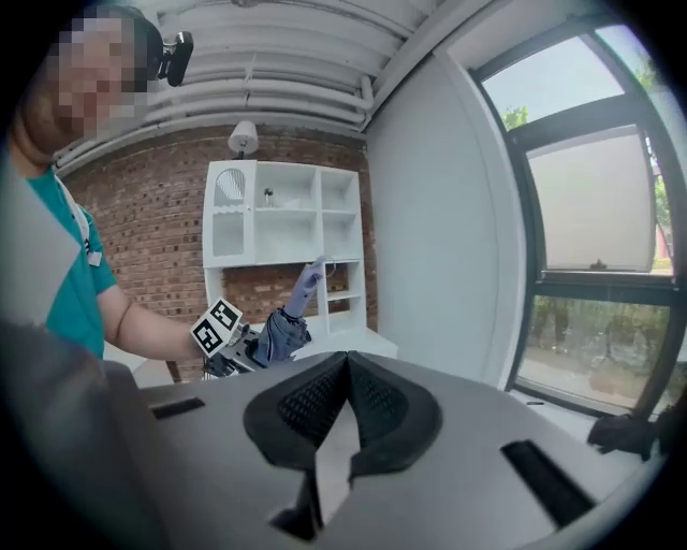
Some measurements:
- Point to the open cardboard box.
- I can't spot any open cardboard box.
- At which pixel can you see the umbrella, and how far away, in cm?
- <281, 328>, 26 centimeters
